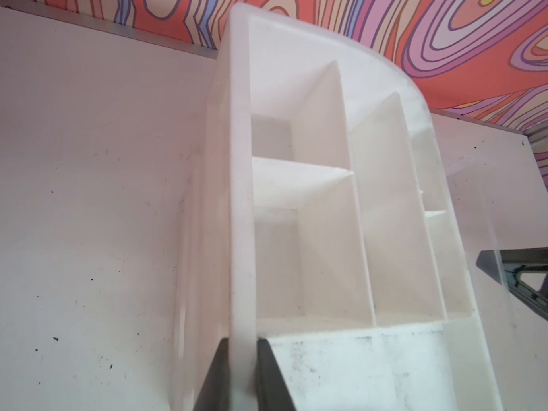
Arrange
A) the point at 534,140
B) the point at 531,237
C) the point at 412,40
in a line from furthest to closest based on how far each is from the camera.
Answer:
the point at 534,140 > the point at 531,237 > the point at 412,40

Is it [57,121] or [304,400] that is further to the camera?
[57,121]

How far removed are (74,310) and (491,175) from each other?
31.41 inches

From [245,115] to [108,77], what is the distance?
357 mm

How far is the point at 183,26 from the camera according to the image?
420 mm

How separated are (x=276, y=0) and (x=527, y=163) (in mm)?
697

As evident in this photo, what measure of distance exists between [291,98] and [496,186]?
65.2 cm

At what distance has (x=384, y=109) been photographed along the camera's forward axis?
0.20 meters

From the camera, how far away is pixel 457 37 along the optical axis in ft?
1.66

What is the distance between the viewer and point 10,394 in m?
0.23

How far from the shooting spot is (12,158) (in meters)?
0.28

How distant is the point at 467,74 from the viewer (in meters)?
0.58

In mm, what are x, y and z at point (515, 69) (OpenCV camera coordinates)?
(469, -251, 585)

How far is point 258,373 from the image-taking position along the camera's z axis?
0.263 feet

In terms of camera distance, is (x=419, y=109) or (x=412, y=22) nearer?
(x=419, y=109)

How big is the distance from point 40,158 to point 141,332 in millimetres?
230

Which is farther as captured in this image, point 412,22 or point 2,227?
point 412,22

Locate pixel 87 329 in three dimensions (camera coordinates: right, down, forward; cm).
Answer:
(-20.2, 12.5, 26.5)

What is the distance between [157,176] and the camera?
1.121 ft

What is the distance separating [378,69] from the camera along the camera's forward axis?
0.18 metres

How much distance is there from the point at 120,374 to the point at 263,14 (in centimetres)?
33.2

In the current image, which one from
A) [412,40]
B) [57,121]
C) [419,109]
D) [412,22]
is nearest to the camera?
[419,109]

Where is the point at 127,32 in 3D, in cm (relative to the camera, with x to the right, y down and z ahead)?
(-23.2, -25.5, 39.4)
